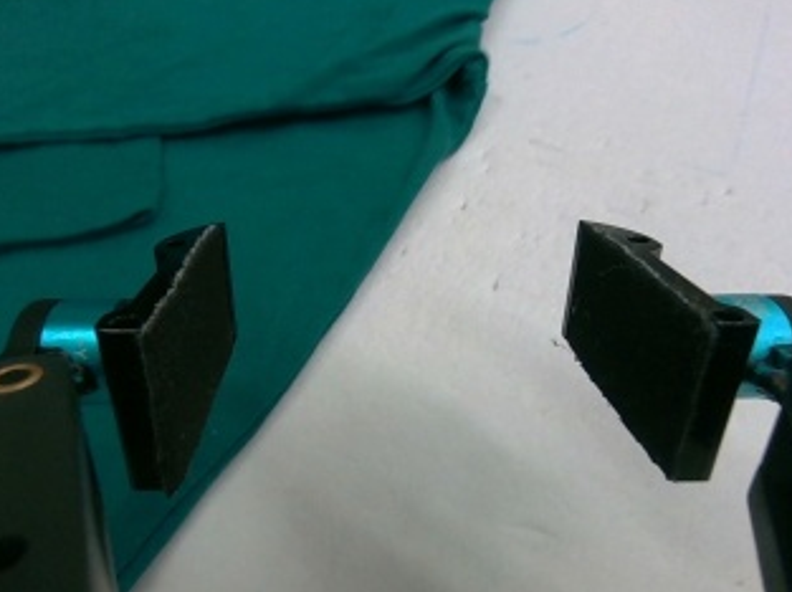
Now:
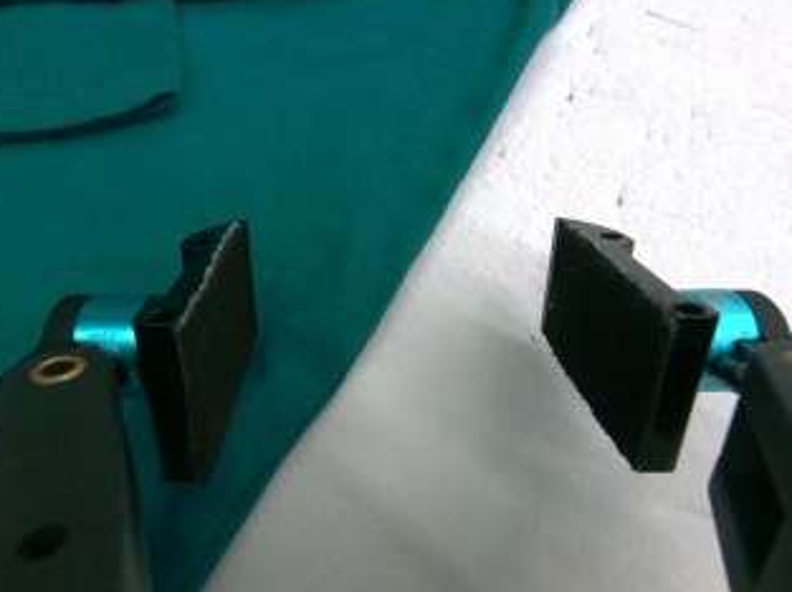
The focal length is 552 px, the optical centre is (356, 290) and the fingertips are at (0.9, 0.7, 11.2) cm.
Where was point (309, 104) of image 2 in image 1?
[256, 217]
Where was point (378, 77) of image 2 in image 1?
[310, 194]
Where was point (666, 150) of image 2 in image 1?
[535, 247]
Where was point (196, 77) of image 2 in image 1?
[171, 197]
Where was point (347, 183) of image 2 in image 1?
[278, 276]
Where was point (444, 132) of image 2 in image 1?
[357, 235]
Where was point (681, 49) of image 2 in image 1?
[555, 168]
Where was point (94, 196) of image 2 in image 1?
[84, 288]
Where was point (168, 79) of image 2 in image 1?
[148, 199]
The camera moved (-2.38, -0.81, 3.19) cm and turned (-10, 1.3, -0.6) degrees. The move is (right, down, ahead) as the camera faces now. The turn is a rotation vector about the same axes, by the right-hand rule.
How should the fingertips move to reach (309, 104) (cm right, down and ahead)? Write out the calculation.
Match in image 1: (256, 217)
Lens distortion: small
With the camera's turn undone = (256, 217) rotated by (10, -1.3, 0.6) degrees = (240, 114)
Parallax in x = 240 - 309 = -69 px
Pixels from centre = 240 - 356 = -116 px
Depth = (focal length * move right - pixels from centre * move ahead) / parallax = (552 * (-2.38) - (-116) * 3.19) / (-69) = (-1313.76 - (-370.04)) / (-69) = -943.72 / (-69) = 13.7 cm
Right of the camera = (x - centre x) * depth / focal length = (309 - 356) * 13.7 / 552 = -1.2 cm
Down from the camera = (y - centre y) * depth / focal length = (104 - 290) * 13.7 / 552 = -4.6 cm
From the fingertips = (right, down, depth) - fingertips = (-1.2, -4.6, 13.7) - (0.9, 0.7, 11.2) = (-2.1, -5.3, 2.5) cm
Between the fingers? no
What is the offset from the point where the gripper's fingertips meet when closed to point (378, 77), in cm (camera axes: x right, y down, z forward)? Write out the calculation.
Match in image 1: (310, 194)
Lens distortion: small
With the camera's turn undone = (310, 194) rotated by (10, -1.3, 0.6) degrees = (296, 90)
Parallax in x = 296 - 378 = -82 px
Pixels from centre = 296 - 356 = -60 px
Depth = (focal length * move right - pixels from centre * move ahead) / parallax = (552 * (-2.38) - (-60) * 3.19) / (-82) = (-1313.76 - (-191.4)) / (-82) = -1122.36 / (-82) = 13.7 cm
Right of the camera = (x - centre x) * depth / focal length = (378 - 356) * 13.7 / 552 = 0.5 cm
Down from the camera = (y - centre y) * depth / focal length = (77 - 290) * 13.7 / 552 = -5.3 cm
From the fingertips = (right, down, depth) - fingertips = (0.5, -5.3, 13.7) - (0.9, 0.7, 11.2) = (-0.4, -6.0, 2.5) cm
Between the fingers? no
